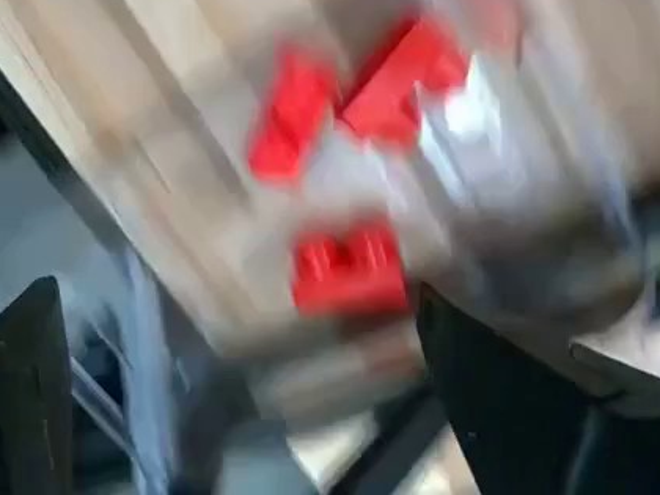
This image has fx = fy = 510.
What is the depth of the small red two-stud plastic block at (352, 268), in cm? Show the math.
True size ≈ 6.2 cm
Edges: (294, 276), (401, 263)
Apparent size = √((401 - 294)² + (276 - 263)²) = 108 px
Depth = focal length · true size / apparent size = 510 · 6.2 / 108 = 29.3 cm
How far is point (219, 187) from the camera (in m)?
0.318
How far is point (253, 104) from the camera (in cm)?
29.2
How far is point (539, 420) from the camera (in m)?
0.069
